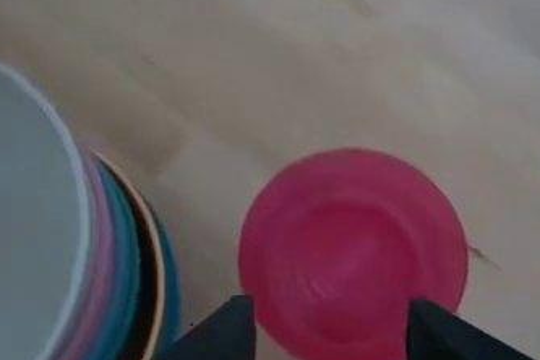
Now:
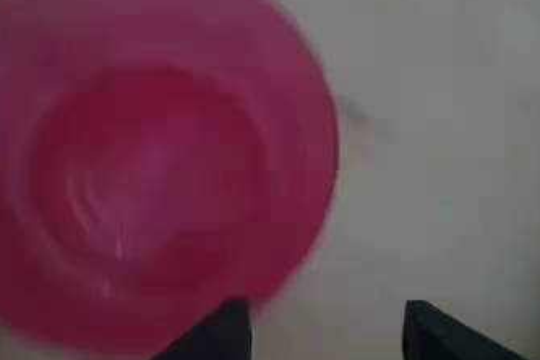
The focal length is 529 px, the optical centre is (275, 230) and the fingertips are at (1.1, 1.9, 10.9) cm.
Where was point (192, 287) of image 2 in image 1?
[358, 339]
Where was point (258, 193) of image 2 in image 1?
[411, 291]
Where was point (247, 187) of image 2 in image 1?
[404, 286]
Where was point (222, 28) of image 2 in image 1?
[407, 193]
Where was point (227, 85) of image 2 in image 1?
[404, 225]
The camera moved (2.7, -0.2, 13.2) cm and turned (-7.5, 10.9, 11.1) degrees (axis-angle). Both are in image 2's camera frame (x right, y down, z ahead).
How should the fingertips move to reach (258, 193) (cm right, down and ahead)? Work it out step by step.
In image 1: (411, 291)
Lens distortion: small
Corrected for the turn = (411, 291) rotated by (7.5, -10.9, -11.1) degrees = (310, 204)
Shift in x = 310 - 258 = 52 px
Pixels from centre = 310 - 275 = 35 px
Depth = (focal length * move right - pixels from centre * move ahead) / shift = (529 * 2.7 - 35 * 13.2) / 52 = (1428.3 - 462) / 52 = 966.3 / 52 = 18.6 cm
Right of the camera = (x - centre x) * depth / focal length = (258 - 275) * 18.6 / 529 = -0.6 cm
Down from the camera = (y - centre y) * depth / focal length = (193 - 230) * 18.6 / 529 = -1.3 cm
From the fingertips = (right, down, depth) - fingertips = (-0.6, -1.3, 18.6) - (1.1, 1.9, 10.9) = (-1.7, -3.2, 7.7) cm
Would the fingertips close on that exact spot? no
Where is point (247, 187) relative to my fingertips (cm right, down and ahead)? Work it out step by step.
In image 1: (404, 286)
Lens distortion: small
Corrected for the turn = (404, 286) rotated by (7.5, -10.9, -11.1) degrees = (303, 201)
Shift in x = 303 - 247 = 56 px
Pixels from centre = 303 - 275 = 28 px
Depth = (focal length * move right - pixels from centre * move ahead) / shift = (529 * 2.7 - 28 * 13.2) / 56 = (1428.3 - 369.6) / 56 = 1058.7 / 56 = 18.9 cm
Right of the camera = (x - centre x) * depth / focal length = (247 - 275) * 18.9 / 529 = -1.0 cm
Down from the camera = (y - centre y) * depth / focal length = (187 - 230) * 18.9 / 529 = -1.5 cm
From the fingertips = (right, down, depth) - fingertips = (-1.0, -1.5, 18.9) - (1.1, 1.9, 10.9) = (-2.1, -3.4, 8.0) cm
Would the fingertips close on that exact spot? no
